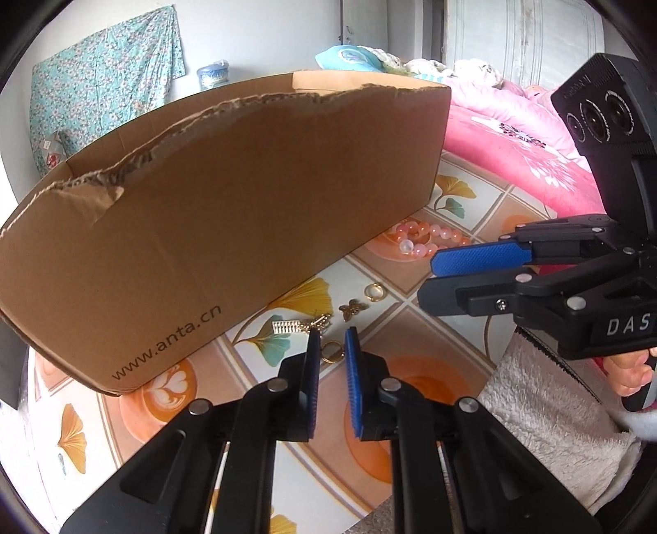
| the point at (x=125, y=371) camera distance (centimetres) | 9 |
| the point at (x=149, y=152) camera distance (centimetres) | 6 |
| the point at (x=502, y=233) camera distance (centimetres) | 19 |
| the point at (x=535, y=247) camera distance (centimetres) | 11 |
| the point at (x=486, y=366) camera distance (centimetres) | 12 |
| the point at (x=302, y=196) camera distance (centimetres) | 12 |
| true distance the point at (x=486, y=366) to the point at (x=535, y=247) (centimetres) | 8 |
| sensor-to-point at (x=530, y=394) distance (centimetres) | 10 |
